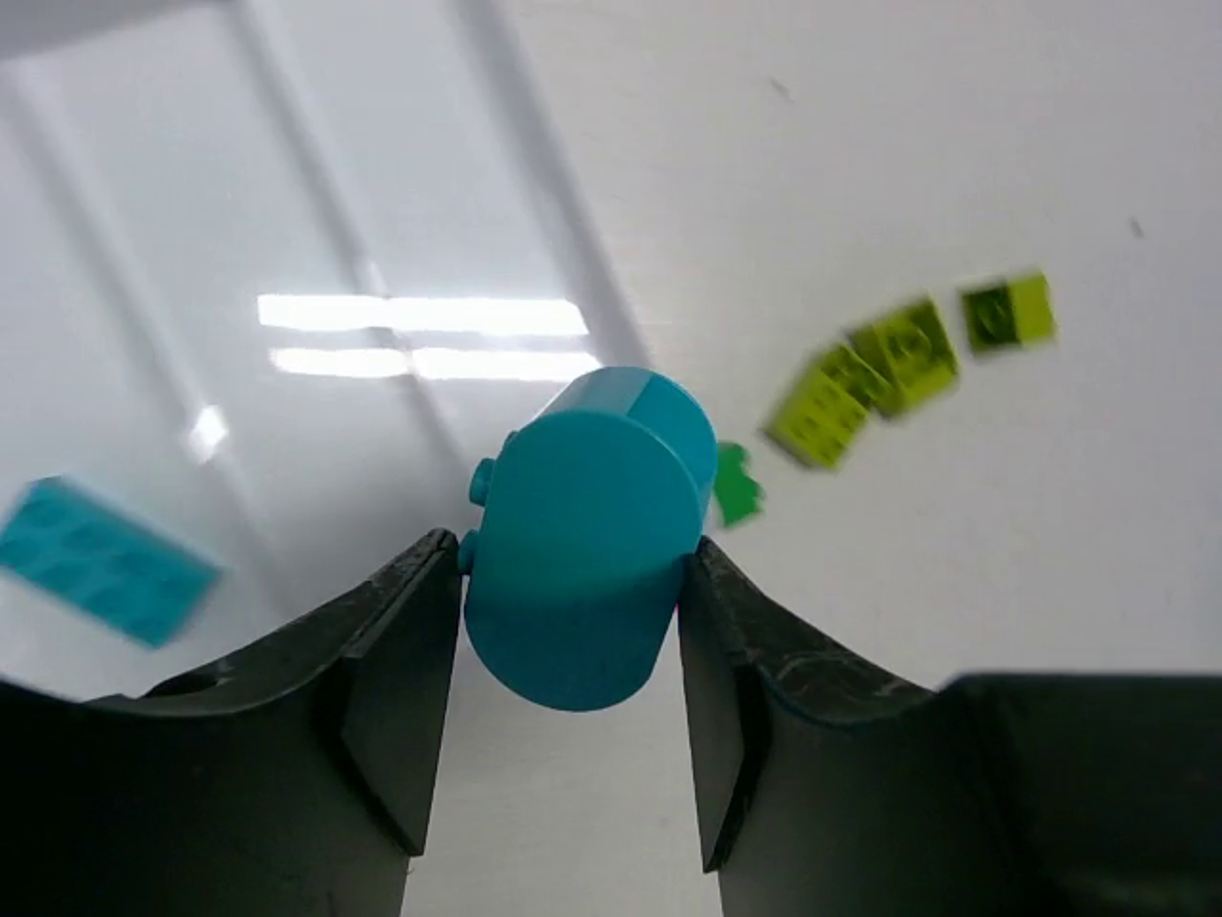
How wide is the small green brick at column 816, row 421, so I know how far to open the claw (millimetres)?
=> 34 millimetres
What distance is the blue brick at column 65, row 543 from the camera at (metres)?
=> 0.246 metres
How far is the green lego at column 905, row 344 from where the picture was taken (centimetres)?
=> 33.0 centimetres
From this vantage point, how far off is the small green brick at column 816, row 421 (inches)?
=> 12.4 inches
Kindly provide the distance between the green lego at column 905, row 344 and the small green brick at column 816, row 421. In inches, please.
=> 2.3 inches
